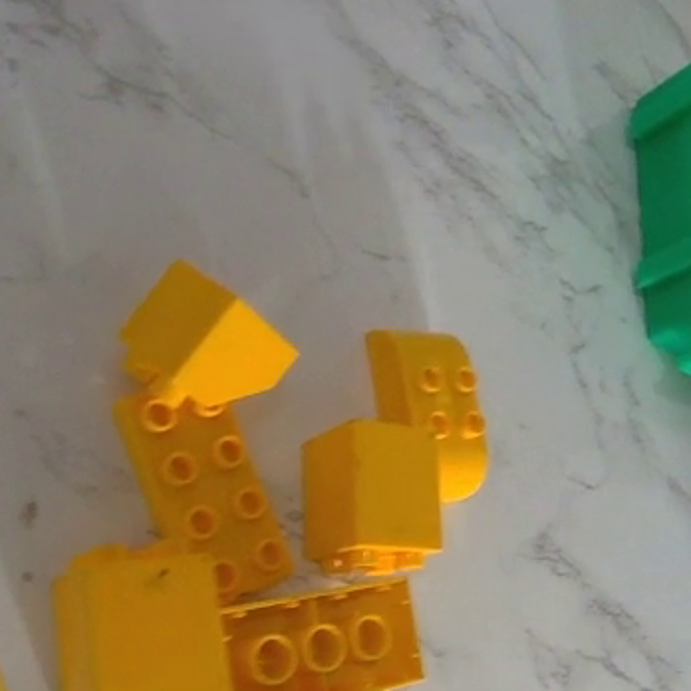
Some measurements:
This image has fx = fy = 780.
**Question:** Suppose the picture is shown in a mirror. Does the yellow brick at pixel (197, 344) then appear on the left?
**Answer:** No.

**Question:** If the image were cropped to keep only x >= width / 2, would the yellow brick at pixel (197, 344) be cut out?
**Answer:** Yes.

